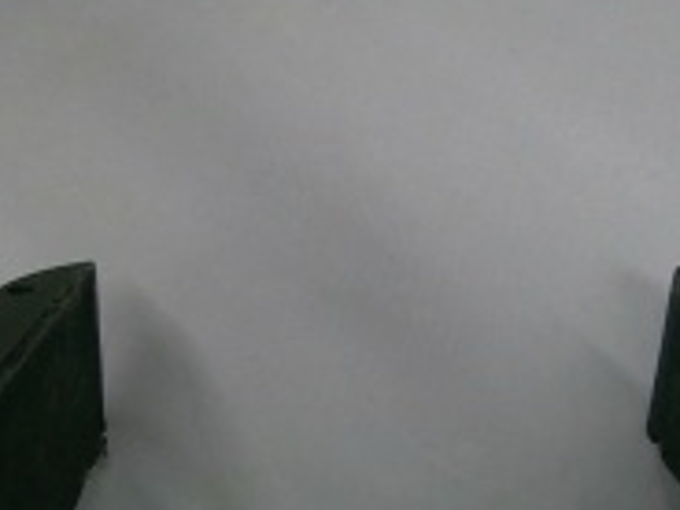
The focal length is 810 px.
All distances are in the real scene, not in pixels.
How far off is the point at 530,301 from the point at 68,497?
0.07 metres

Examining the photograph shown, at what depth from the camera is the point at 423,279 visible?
12.2cm

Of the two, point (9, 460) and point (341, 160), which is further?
point (341, 160)

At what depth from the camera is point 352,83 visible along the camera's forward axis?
138 millimetres

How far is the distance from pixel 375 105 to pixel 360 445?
0.06 meters

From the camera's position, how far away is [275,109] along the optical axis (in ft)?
0.44

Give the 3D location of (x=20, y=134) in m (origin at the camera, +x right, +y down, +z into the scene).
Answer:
(-0.053, -0.020, 0.131)

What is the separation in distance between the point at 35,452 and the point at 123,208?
2.31 inches

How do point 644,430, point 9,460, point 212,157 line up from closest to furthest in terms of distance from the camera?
point 9,460 → point 644,430 → point 212,157

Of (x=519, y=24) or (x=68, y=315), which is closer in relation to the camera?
(x=68, y=315)

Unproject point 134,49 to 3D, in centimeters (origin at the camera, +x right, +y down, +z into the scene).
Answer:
(-3.6, -3.6, 14.0)

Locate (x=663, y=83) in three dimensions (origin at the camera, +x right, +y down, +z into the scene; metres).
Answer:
(0.055, -0.030, 0.141)

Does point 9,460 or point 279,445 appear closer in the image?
point 9,460

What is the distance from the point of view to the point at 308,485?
0.354ft

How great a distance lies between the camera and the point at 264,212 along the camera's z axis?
0.414ft

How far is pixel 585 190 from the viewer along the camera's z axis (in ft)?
0.43

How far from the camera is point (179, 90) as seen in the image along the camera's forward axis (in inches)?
5.36

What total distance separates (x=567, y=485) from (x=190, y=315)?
58mm

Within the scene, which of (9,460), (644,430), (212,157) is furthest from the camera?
(212,157)

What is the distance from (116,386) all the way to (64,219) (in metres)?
0.03

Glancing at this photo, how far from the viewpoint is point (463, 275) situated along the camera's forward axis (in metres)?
0.12

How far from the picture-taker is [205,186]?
0.13m
